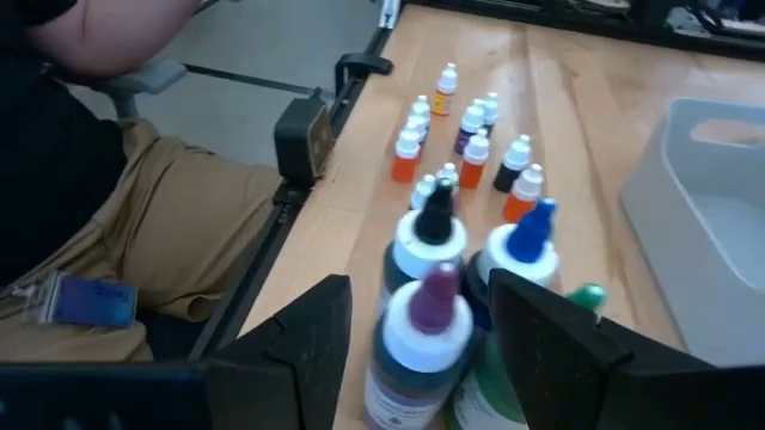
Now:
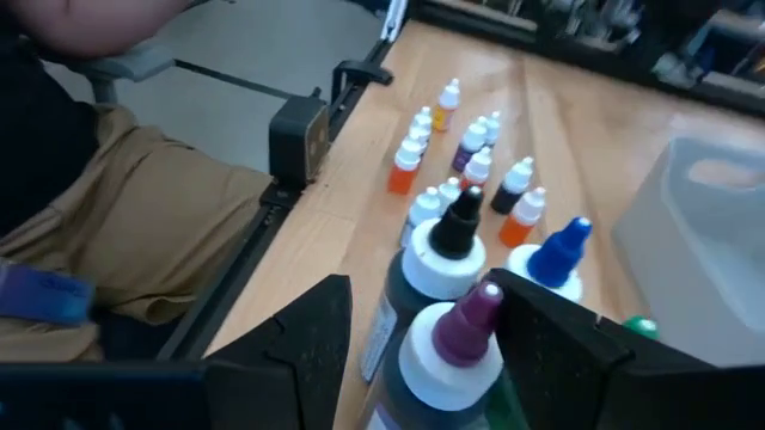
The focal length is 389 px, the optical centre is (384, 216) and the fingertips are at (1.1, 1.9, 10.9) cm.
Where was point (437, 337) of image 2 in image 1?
[410, 310]
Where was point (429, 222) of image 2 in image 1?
[413, 213]
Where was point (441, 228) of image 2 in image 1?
[423, 219]
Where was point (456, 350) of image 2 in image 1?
[425, 321]
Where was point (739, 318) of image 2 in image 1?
[737, 276]
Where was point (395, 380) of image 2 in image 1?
[380, 349]
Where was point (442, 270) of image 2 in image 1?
[426, 255]
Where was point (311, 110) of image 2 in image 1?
[311, 111]
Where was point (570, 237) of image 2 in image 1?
[539, 216]
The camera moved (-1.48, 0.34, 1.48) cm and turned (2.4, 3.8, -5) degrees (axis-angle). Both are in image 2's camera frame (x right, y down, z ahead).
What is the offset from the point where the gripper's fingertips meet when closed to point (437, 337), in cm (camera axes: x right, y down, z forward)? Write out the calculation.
In image 1: (410, 310)
Lens distortion: small
Without the rotation = (410, 310) rotated by (-2.4, -3.8, 5) degrees = (375, 328)
Disparity in x = 375 − 437 = -62 px
Pixels from centre = 375 − 384 = -9 px
Depth = (focal length × move right − pixels from centre × move ahead) / disparity = (389 × (-1.48) − (-9) × 1.48) / (-62) = (-575.72 − (-13.32)) / (-62) = -562.4 / (-62) = 9.1 cm
Right of the camera = (x − centre x) × depth / focal length = (437 − 384) × 9.1 / 389 = 1.2 cm
Down from the camera = (y − centre y) × depth / focal length = (337 − 216) × 9.1 / 389 = 2.8 cm
From the fingertips = (right, down, depth) − fingertips = (1.2, 2.8, 9.1) − (1.1, 1.9, 10.9) = (0.1, 0.9, -1.8) cm
If I closed now, would that point be between the fingertips? yes
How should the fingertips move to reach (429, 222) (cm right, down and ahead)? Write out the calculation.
In image 1: (413, 213)
Lens distortion: small
Without the rotation = (413, 213) rotated by (-2.4, -3.8, 5) degrees = (387, 231)
Disparity in x = 387 − 429 = -42 px
Pixels from centre = 387 − 384 = 3 px
Depth = (focal length × move right − pixels from centre × move ahead) / disparity = (389 × (-1.48) − 3 × 1.48) / (-42) = (-575.72 − 4.44) / (-42) = -580.16 / (-42) = 13.8 cm
Right of the camera = (x − centre x) × depth / focal length = (429 − 384) × 13.8 / 389 = 1.6 cm
Down from the camera = (y − centre y) × depth / focal length = (222 − 216) × 13.8 / 389 = 0.2 cm
From the fingertips = (right, down, depth) − fingertips = (1.6, 0.2, 13.8) − (1.1, 1.9, 10.9) = (0.5, -1.7, 2.9) cm
If I closed now, would that point be between the fingertips? no
